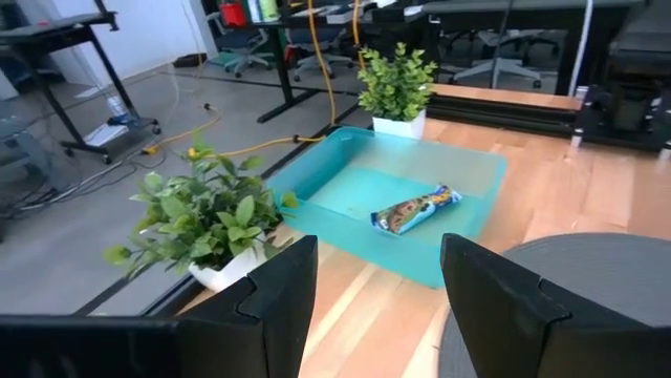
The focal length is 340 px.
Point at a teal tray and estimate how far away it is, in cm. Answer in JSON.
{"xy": [367, 169], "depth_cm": 55.9}
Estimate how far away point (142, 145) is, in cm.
293.5
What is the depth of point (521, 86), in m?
2.797
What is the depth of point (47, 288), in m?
1.672
